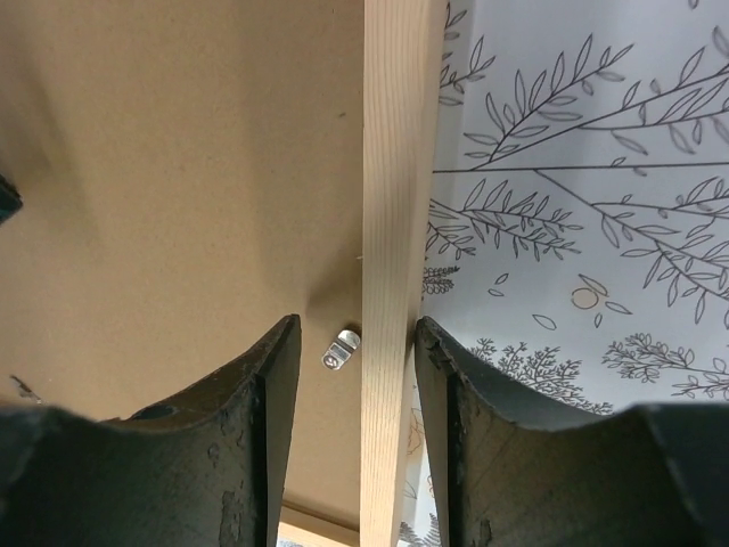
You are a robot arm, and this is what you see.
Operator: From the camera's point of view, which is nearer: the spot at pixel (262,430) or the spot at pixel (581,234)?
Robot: the spot at pixel (262,430)
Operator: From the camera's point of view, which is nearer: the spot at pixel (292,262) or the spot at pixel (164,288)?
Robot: the spot at pixel (292,262)
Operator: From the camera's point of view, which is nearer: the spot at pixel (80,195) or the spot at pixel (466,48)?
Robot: the spot at pixel (466,48)
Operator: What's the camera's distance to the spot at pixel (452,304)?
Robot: 14.9 cm
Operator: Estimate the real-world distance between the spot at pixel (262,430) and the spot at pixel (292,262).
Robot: 7.2 cm
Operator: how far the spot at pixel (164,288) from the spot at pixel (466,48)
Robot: 13.9 cm
